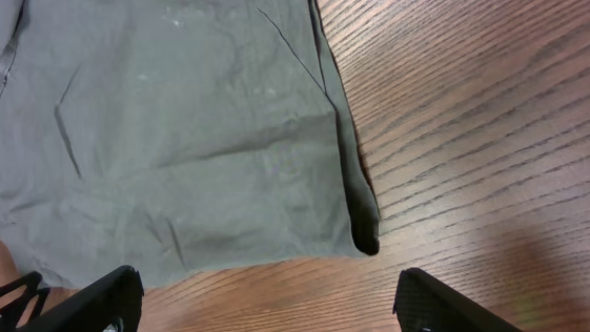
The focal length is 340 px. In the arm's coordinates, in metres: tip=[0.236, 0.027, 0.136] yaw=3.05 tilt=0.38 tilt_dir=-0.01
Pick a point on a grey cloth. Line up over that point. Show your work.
Grey cloth: at (160, 160)
Spot straight below the gripper: (354, 120)
Error right in the image ≈ -0.162 m
Error up in the image ≈ -0.059 m
Image right, in the arm's axes = (cos(yaw), sin(yaw)) = (cos(3.05), sin(3.05)) = (-0.996, 0.091)
Image up, in the arm's axes = (-sin(yaw), cos(yaw)) = (-0.091, -0.996)
Move = error right × image right + error up × image up = -0.162 × (-0.996, 0.091) + (-0.059) × (-0.091, -0.996) = (0.167, 0.044) m
Target = tip + move = (0.236, 0.027) + (0.167, 0.044) = (0.403, 0.071) m
Length of the move = √(0.167² + 0.044²) = 0.173 m
Already lined up (within 0.02 m)? 0.173 ≥ 0.02, so no
